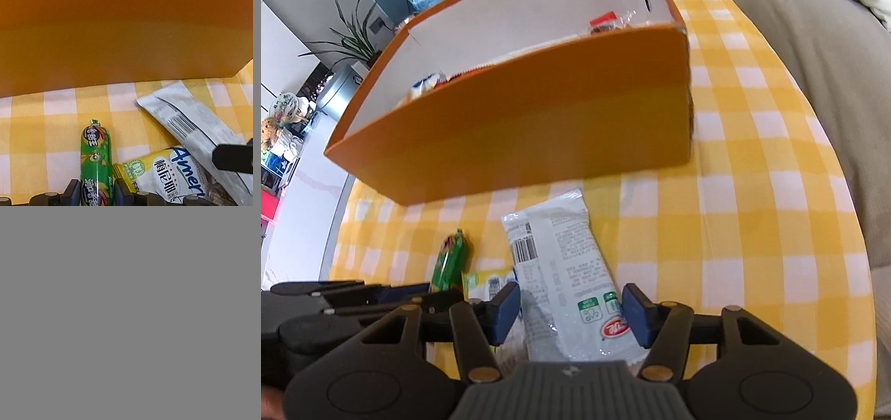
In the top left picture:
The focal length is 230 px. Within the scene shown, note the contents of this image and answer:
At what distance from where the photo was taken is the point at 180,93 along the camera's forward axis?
0.22 metres

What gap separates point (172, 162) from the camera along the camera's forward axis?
0.17 metres

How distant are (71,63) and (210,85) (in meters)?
0.15

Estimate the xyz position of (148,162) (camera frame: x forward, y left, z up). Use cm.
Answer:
(16.7, -1.7, -4.5)

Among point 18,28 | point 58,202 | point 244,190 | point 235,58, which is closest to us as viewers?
point 58,202

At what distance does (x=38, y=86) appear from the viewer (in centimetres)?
17.9

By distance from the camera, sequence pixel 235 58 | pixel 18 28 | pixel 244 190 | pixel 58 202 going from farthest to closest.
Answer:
pixel 235 58 → pixel 244 190 → pixel 18 28 → pixel 58 202

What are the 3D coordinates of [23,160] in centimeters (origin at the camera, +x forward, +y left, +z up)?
(15.6, 7.9, -4.3)

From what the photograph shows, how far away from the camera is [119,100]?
0.663ft

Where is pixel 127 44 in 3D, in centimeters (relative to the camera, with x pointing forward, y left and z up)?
(16.4, -0.1, 4.4)

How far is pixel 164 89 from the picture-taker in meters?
0.22

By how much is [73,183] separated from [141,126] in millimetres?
85

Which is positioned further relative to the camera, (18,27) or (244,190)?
(244,190)

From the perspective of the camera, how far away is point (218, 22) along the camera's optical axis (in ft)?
0.54

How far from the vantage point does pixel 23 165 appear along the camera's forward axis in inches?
6.09

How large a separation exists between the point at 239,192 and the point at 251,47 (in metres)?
0.14

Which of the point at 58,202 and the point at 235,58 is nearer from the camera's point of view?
the point at 58,202

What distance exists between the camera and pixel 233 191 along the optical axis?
15.4cm

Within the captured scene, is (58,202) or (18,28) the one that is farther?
(18,28)

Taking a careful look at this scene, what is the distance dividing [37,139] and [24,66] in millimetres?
59

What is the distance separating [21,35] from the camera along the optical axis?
12.6 centimetres

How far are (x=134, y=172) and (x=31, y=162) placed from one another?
0.259 feet

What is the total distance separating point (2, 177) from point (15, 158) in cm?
1.8
